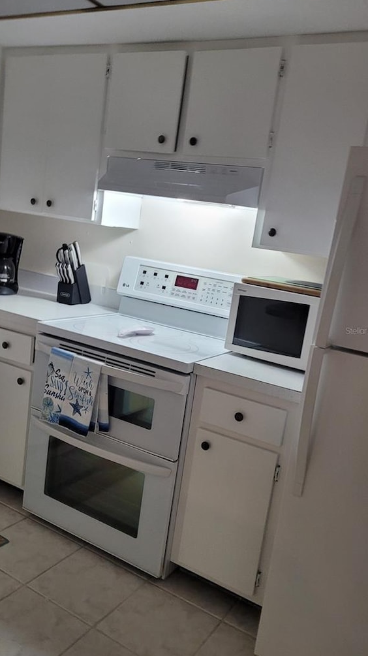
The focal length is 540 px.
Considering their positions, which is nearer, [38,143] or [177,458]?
[177,458]

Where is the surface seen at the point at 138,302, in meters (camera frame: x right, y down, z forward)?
(-0.23, -0.13, 2.75)

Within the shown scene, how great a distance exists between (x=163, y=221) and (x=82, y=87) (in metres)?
0.74

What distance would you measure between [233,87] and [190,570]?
6.41 ft

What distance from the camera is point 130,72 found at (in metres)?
2.43

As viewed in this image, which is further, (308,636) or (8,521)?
(8,521)

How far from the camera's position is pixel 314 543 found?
1.67 meters

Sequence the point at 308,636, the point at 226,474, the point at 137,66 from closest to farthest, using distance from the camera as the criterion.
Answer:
the point at 308,636 → the point at 226,474 → the point at 137,66

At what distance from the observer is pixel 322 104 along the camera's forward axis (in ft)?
6.64

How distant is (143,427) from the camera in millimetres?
2125

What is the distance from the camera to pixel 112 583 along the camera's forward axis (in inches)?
85.6

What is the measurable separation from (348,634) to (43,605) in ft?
3.56

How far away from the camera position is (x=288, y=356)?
2100 mm

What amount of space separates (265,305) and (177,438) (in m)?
0.62

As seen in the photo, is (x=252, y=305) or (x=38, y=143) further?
(x=38, y=143)

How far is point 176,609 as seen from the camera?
2077 mm

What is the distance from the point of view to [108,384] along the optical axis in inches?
85.4

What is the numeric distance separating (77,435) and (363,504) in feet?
3.94

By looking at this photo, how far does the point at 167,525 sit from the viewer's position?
213cm

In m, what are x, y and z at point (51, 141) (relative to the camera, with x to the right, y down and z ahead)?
(-0.66, -0.93, 2.71)

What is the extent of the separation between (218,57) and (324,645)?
85.0 inches

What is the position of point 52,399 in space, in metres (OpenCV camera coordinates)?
(-0.56, 0.30, 2.29)

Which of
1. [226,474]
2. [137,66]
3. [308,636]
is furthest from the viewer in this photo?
[137,66]
